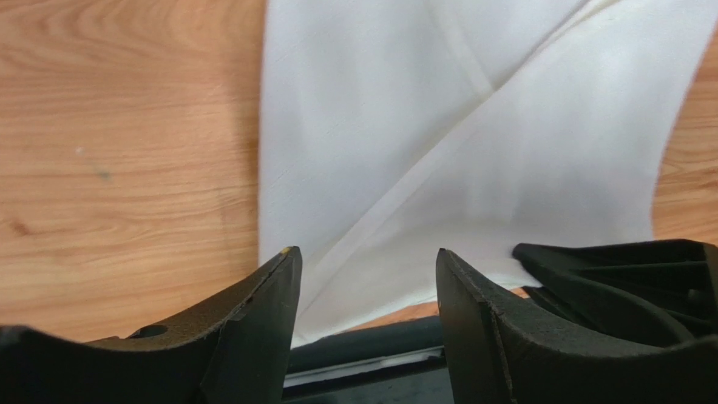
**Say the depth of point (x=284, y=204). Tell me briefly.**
Point (x=284, y=204) has a depth from the camera of 20 cm.

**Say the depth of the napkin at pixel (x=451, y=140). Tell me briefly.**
The napkin at pixel (x=451, y=140) has a depth from the camera of 20 cm.

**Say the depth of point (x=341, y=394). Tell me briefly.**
Point (x=341, y=394) has a depth from the camera of 24 cm.

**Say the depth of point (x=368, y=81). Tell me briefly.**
Point (x=368, y=81) has a depth from the camera of 19 cm.

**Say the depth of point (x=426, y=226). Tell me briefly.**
Point (x=426, y=226) has a depth from the camera of 22 cm.

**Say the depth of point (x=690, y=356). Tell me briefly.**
Point (x=690, y=356) has a depth from the camera of 3 cm.

